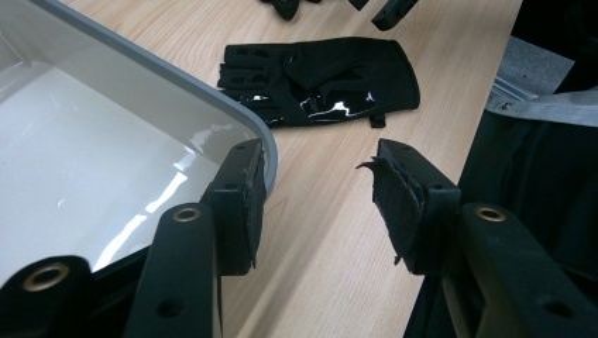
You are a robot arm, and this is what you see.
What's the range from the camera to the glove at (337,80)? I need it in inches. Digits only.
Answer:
11.3
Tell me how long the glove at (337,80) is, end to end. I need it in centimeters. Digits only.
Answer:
18.1
